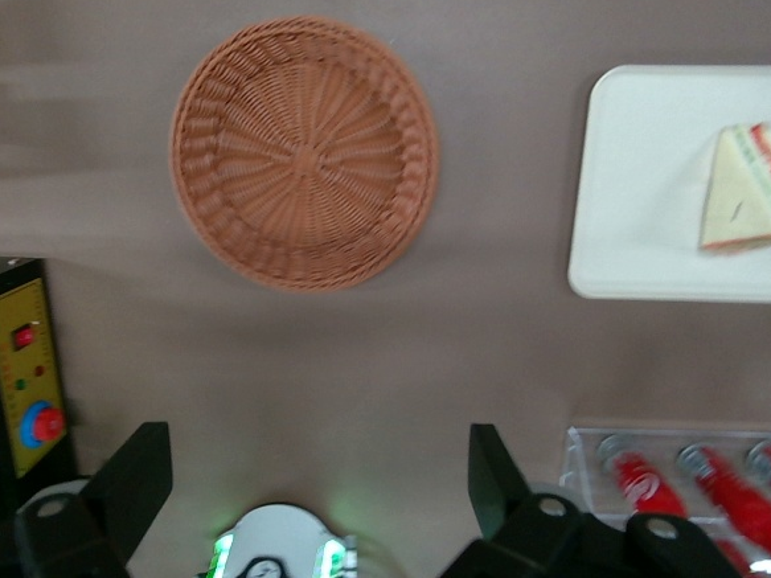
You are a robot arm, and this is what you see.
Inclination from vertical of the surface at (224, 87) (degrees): 37
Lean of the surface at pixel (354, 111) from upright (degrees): 87
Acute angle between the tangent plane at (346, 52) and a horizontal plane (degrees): 62
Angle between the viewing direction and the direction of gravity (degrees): 18
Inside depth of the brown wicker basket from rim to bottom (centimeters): 5
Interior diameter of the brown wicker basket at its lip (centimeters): 28
